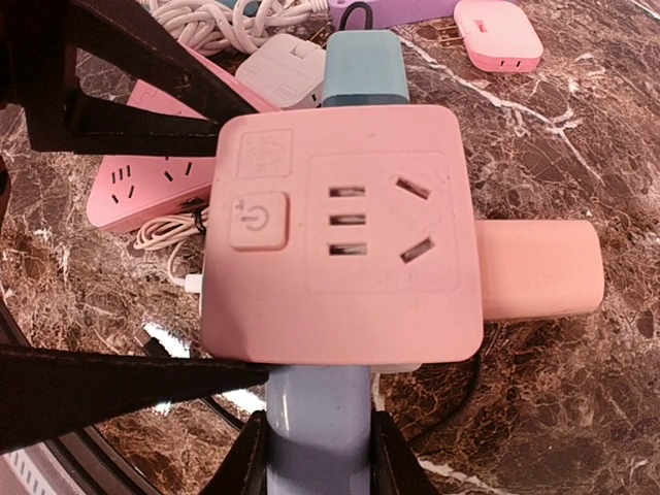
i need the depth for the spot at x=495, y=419 about 15.5 cm
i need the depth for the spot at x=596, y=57 about 19.3 cm
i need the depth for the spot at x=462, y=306 about 6.5 cm
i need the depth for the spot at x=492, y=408 about 15.6 cm
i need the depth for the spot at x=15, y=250 about 24.7 cm
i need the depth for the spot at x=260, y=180 about 7.7 cm
